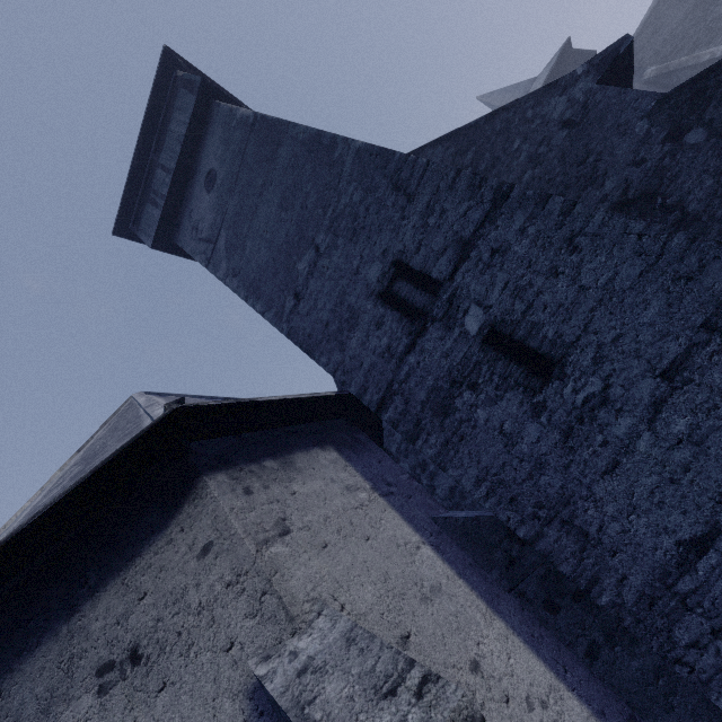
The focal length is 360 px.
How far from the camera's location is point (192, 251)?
328 inches

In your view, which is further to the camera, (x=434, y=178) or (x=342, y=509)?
(x=434, y=178)

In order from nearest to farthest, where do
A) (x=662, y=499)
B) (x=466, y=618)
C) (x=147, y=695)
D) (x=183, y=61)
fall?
(x=147, y=695), (x=662, y=499), (x=466, y=618), (x=183, y=61)

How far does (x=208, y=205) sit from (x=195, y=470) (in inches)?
252

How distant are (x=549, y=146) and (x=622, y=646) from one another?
708 centimetres

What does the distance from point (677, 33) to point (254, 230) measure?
22.1 m

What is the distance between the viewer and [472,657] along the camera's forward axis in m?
3.36

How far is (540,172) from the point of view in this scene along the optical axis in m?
6.23

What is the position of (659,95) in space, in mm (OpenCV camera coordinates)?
(4369, -3890, 5285)

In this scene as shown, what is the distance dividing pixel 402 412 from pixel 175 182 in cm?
766

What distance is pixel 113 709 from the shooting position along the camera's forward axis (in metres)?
2.82

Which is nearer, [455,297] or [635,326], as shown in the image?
[635,326]

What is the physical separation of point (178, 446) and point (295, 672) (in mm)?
2461

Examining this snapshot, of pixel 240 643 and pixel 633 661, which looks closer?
pixel 240 643

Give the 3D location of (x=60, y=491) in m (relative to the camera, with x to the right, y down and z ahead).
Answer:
(-3.99, 1.73, 4.79)

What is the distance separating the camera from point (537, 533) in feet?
12.8

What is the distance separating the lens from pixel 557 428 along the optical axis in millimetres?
3822

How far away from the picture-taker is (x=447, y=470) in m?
4.54

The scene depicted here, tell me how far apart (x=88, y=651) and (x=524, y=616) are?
433 cm

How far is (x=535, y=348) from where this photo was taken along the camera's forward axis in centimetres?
397

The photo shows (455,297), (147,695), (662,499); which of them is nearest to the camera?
(147,695)

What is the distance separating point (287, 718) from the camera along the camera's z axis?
2299 millimetres

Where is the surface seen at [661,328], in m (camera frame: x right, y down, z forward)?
(2.78, -0.30, 3.34)
